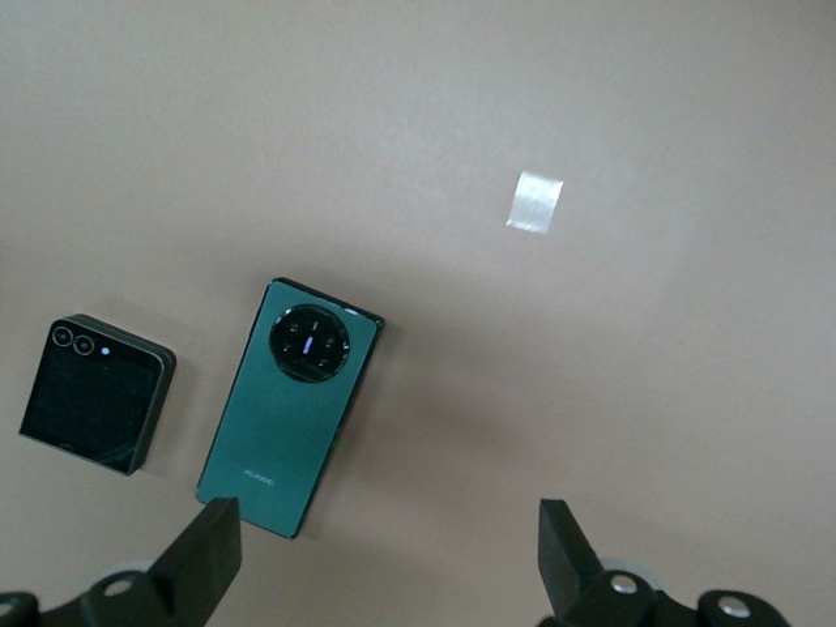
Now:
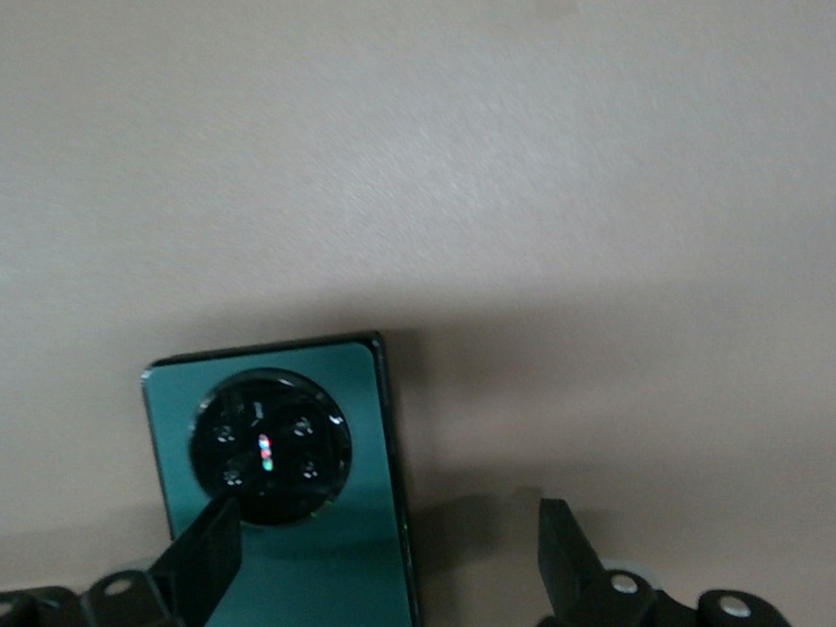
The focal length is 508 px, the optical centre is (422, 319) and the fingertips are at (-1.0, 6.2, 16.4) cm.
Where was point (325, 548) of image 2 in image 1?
[309, 399]
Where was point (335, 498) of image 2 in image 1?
[325, 380]
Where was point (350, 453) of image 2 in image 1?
[343, 365]
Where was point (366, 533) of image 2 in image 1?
[328, 404]
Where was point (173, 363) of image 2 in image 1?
[287, 283]
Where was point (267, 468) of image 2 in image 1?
[304, 352]
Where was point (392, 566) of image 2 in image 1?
[329, 431]
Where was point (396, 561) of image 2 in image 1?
[331, 430]
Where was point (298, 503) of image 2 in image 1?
[309, 374]
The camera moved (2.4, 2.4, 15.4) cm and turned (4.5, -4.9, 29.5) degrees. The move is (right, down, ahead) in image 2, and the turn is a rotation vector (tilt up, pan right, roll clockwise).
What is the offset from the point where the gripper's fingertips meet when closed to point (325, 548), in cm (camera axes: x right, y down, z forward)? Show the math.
In image 1: (309, 399)
Lens distortion: small
With the camera's turn undone = (309, 399) rotated by (-4.5, 4.9, -29.5) degrees = (415, 473)
Shift in x = 415 - 325 = 90 px
Pixels from centre = 415 - 422 = -7 px
Depth = (focal length × move right - pixels from centre × move ahead) / shift = (508 × 2.4 - (-7) × 15.4) / 90 = (1219.2 - (-107.8)) / 90 = 1327 / 90 = 14.7 cm
Right of the camera = (x - centre x) × depth / focal length = (325 - 422) × 14.7 / 508 = -2.8 cm
Down from the camera = (y - centre y) × depth / focal length = (548 - 319) × 14.7 / 508 = 6.6 cm
From the fingertips = (right, down, depth) - fingertips = (-2.8, 6.6, 14.7) - (-1.0, 6.2, 16.4) = (-1.8, 0.4, -1.7) cm
If I closed now, would that point be between the fingertips? yes
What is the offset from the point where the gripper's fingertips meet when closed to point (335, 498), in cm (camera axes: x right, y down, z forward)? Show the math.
In image 1: (325, 380)
Lens distortion: small
With the camera's turn undone = (325, 380) rotated by (-4.5, 4.9, -29.5) degrees = (419, 448)
Shift in x = 419 - 335 = 84 px
Pixels from centre = 419 - 422 = -3 px
Depth = (focal length × move right - pixels from centre × move ahead) / shift = (508 × 2.4 - (-3) × 15.4) / 84 = (1219.2 - (-46.2)) / 84 = 1265.4 / 84 = 15.1 cm
Right of the camera = (x - centre x) × depth / focal length = (335 - 422) × 15.1 / 508 = -2.6 cm
Down from the camera = (y - centre y) × depth / focal length = (498 - 319) × 15.1 / 508 = 5.3 cm
From the fingertips = (right, down, depth) - fingertips = (-2.6, 5.3, 15.1) - (-1.0, 6.2, 16.4) = (-1.6, -0.9, -1.3) cm
If I closed now, would that point be between the fingertips? maybe
